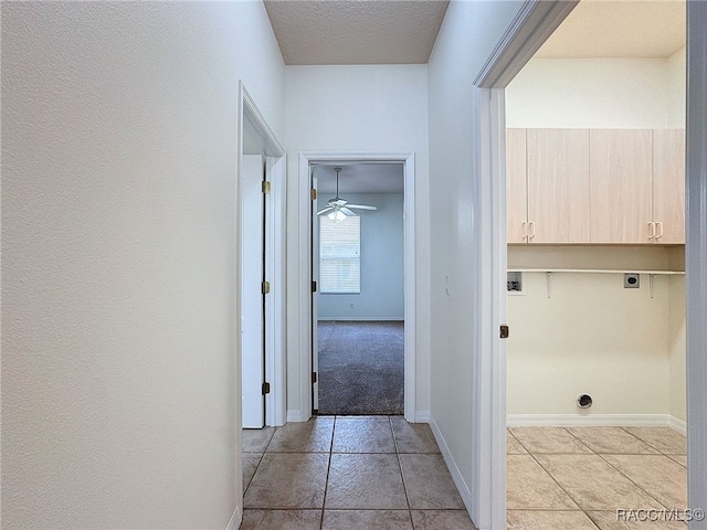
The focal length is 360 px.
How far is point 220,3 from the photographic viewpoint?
1469 millimetres

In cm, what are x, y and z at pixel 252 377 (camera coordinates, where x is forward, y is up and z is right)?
(266, -82, -74)

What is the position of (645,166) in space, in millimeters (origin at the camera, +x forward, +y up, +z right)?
(2570, 699, 2065)

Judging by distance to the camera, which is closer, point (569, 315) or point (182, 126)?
point (182, 126)

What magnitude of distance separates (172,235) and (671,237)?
312cm

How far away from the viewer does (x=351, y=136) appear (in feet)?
9.30

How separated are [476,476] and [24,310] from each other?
179 cm

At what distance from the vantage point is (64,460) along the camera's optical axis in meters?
0.69

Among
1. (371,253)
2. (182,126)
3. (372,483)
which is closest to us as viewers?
(182,126)

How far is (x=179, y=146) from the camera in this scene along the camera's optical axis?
1128mm

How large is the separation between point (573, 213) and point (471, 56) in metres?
1.42

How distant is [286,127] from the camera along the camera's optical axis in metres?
2.84

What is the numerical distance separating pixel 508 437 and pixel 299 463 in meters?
1.51

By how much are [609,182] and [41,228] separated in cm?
309

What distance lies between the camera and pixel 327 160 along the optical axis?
2.86 metres

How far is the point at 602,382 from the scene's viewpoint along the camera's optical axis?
9.25 feet

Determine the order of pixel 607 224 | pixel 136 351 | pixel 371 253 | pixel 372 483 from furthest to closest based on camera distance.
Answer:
pixel 371 253 → pixel 607 224 → pixel 372 483 → pixel 136 351

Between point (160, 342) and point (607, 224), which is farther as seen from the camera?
point (607, 224)

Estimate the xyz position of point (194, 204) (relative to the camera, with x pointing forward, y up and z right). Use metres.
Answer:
(1.24, 0.21, -0.54)

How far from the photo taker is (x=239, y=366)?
1.75 meters

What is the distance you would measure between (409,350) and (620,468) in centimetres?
146

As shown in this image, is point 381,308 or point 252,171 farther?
point 381,308

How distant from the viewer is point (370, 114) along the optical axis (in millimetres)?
2836
